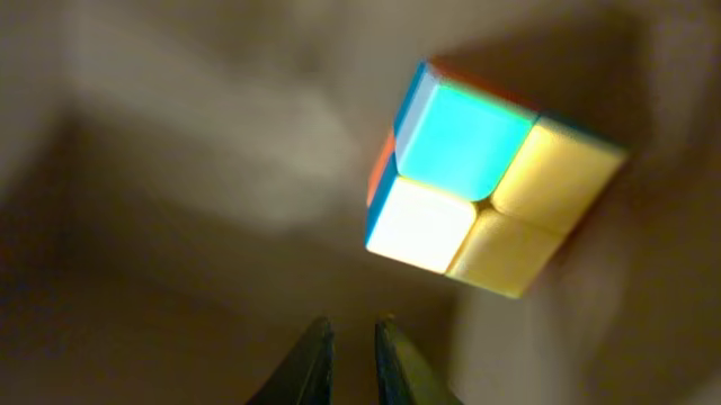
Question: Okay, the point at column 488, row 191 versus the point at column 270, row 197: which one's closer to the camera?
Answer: The point at column 488, row 191

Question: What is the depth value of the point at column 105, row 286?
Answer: Roughly 7.1 inches

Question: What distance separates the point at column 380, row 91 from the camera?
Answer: Roughly 5.4 inches

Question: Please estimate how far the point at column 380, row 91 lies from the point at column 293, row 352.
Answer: Roughly 3.9 inches

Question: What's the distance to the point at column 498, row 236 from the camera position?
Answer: Roughly 4.0 inches

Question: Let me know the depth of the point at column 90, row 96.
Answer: Roughly 5.7 inches

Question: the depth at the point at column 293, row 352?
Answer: Roughly 2.8 inches

